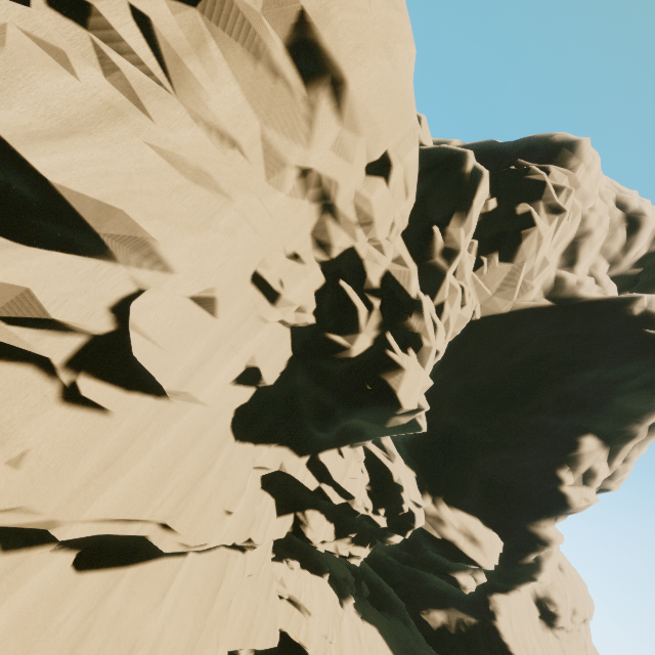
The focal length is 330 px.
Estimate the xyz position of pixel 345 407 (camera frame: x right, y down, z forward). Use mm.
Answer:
(639, 2865, 11680)

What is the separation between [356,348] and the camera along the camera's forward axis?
11.1m

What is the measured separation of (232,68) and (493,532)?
97.0 ft

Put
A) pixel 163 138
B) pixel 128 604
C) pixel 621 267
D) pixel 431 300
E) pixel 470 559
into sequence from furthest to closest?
pixel 621 267 > pixel 470 559 > pixel 431 300 > pixel 128 604 > pixel 163 138

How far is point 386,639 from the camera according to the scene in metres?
24.8

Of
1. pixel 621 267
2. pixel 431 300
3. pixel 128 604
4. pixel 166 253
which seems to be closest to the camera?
pixel 166 253

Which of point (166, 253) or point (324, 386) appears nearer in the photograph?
point (166, 253)

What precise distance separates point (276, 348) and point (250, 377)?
1.30 m

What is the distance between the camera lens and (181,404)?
321 inches

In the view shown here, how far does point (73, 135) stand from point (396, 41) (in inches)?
266

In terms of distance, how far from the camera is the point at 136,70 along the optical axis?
15.5 ft

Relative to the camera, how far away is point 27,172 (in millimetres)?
4066

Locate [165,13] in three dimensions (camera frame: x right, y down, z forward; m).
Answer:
(-2.26, -4.37, 4.56)

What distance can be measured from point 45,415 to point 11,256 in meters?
2.95

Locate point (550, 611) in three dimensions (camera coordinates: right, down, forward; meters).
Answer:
(19.07, 24.34, 28.06)

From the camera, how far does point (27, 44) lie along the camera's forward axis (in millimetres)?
3873

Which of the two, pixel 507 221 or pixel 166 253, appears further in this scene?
pixel 507 221

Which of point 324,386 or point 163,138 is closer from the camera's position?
point 163,138

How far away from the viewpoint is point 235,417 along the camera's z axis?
1015cm

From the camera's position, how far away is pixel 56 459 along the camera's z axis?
19.6ft

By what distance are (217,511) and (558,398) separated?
2369cm

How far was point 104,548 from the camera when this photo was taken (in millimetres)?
8328

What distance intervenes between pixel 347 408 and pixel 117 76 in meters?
10.3
